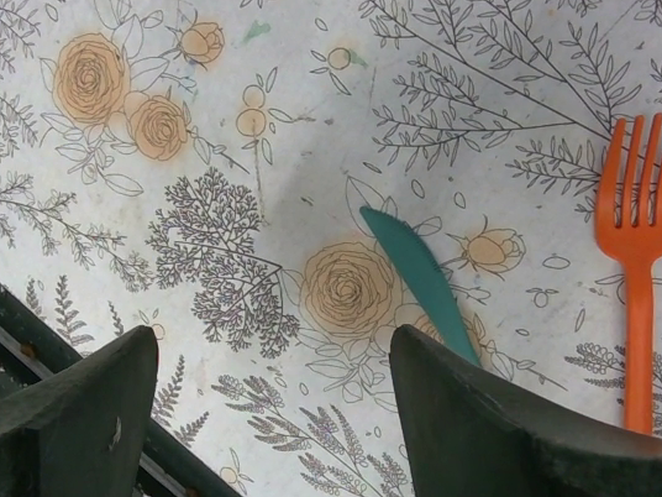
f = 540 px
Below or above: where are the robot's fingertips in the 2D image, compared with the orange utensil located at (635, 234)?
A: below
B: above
A
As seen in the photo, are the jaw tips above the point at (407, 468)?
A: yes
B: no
A
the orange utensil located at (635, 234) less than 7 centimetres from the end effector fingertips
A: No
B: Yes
A
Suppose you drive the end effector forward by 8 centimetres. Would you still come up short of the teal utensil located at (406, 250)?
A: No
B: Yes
A
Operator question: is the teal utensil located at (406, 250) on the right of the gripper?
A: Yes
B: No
A
